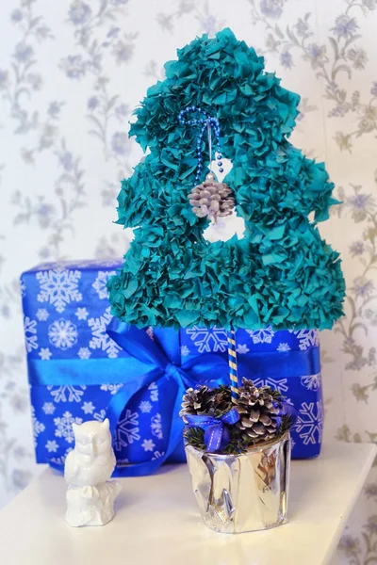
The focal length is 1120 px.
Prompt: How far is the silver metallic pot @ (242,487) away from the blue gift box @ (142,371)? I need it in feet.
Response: That's roughly 0.6 feet.

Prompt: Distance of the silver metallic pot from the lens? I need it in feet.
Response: Maybe 3.5 feet.

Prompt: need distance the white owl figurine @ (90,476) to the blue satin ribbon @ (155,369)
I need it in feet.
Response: Around 0.5 feet.

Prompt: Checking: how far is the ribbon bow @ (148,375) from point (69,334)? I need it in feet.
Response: approx 0.3 feet

